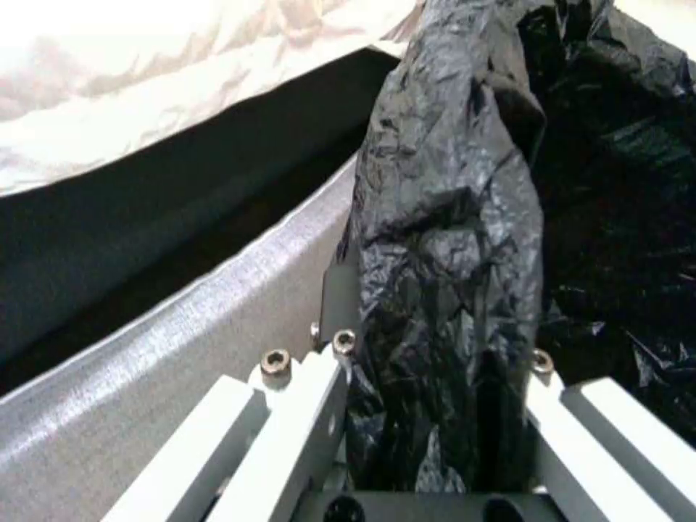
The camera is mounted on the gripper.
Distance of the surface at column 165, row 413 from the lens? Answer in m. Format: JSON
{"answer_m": 0.358}

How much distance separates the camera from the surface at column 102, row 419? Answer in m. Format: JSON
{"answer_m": 0.309}

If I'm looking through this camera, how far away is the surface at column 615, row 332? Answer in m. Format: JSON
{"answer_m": 0.206}

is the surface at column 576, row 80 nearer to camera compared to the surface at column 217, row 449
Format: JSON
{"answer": false}

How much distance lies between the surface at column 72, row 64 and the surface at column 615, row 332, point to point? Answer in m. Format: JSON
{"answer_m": 0.348}

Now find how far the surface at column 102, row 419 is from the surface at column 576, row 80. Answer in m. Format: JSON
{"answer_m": 0.390}

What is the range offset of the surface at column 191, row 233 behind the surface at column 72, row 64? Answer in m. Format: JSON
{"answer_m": 0.166}

